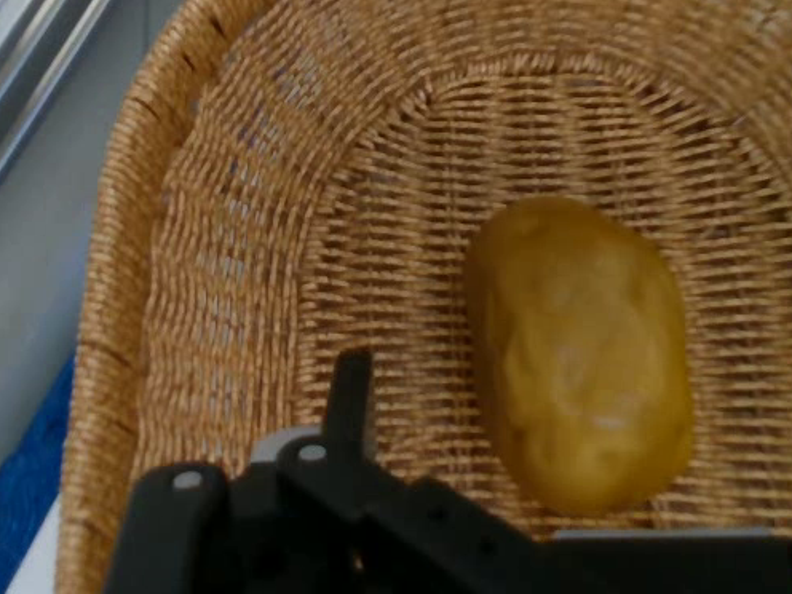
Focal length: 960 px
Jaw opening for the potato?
0.06m
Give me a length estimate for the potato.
0.09m
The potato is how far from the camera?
0.26m
